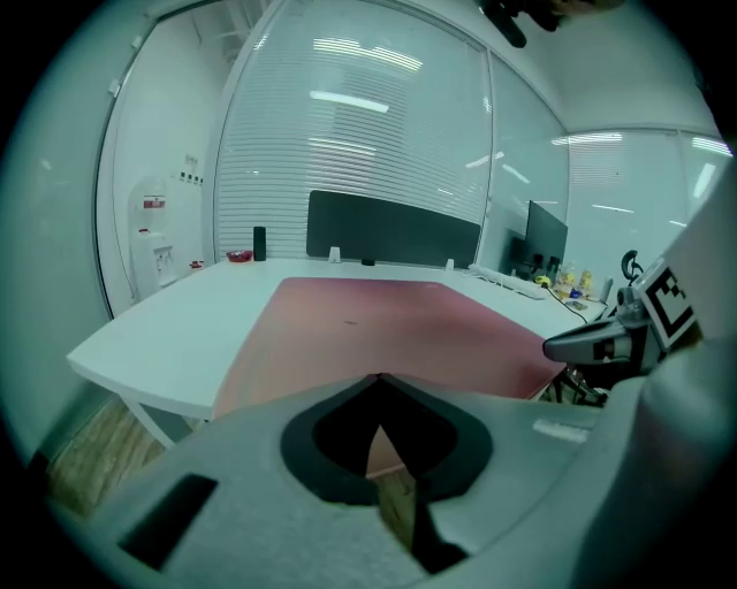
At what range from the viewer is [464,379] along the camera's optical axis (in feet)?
0.502

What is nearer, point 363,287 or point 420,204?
point 363,287

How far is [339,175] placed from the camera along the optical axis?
56.9 centimetres

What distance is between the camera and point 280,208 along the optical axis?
55.5cm

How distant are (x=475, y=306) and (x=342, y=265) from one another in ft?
1.463

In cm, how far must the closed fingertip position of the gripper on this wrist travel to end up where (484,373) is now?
12.9

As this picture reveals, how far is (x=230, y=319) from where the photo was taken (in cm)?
20.4

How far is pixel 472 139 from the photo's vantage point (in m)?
0.635

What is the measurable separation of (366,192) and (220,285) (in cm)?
56.7

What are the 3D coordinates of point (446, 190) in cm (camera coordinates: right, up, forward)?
(32.8, 45.3, 69.5)

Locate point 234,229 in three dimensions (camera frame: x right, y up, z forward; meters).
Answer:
(-0.520, 0.226, 0.529)

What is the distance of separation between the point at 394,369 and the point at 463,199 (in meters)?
0.874

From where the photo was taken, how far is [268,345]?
16.8 centimetres

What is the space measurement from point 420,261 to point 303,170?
591 millimetres

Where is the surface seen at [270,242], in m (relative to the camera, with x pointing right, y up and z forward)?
(-0.388, 0.179, 0.584)

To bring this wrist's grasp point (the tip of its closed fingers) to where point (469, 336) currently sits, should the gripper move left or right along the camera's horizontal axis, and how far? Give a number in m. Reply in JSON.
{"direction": "right", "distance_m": 0.132}

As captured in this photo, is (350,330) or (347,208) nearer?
(350,330)

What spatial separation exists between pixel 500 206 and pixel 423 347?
1.056m

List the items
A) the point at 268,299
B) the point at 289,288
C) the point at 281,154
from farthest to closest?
1. the point at 281,154
2. the point at 289,288
3. the point at 268,299

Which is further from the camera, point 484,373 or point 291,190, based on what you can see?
point 291,190

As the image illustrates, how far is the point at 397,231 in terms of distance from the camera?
668 millimetres

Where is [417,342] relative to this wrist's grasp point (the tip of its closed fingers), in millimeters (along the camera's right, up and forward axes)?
(47, -13, 101)

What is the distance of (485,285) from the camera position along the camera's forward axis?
592 millimetres

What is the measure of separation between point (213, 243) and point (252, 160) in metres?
0.340

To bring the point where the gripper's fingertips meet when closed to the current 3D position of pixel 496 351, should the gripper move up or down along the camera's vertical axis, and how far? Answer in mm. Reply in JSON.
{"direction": "down", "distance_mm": 30}

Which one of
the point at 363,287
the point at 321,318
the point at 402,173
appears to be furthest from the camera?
the point at 402,173

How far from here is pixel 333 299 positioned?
1.004 ft
